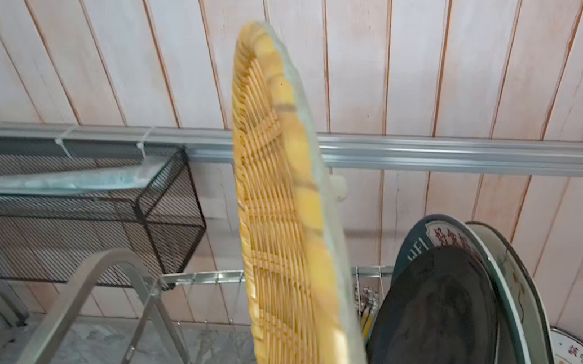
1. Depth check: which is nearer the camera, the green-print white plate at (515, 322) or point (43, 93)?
The green-print white plate at (515, 322).
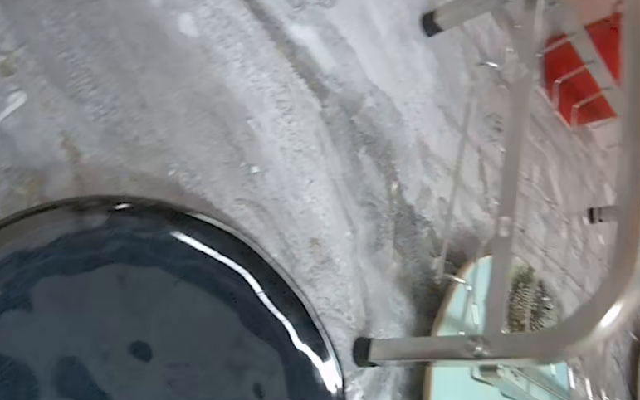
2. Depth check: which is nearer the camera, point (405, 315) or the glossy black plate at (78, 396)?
The glossy black plate at (78, 396).
